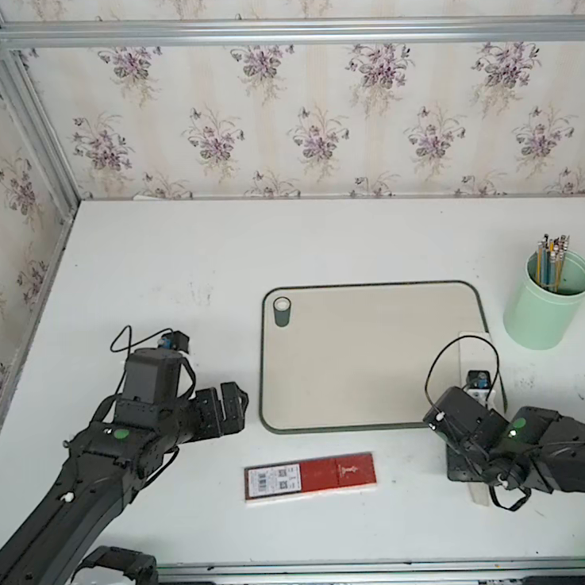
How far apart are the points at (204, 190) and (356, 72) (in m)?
0.417
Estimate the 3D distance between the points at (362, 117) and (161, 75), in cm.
38.4
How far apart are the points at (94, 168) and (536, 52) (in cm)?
90.0
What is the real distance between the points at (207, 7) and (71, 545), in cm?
81.4
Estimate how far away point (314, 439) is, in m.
0.900
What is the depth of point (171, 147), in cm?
118.6
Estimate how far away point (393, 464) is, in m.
0.876
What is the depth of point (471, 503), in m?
0.838
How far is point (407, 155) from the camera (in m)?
1.198
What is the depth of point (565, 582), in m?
0.767
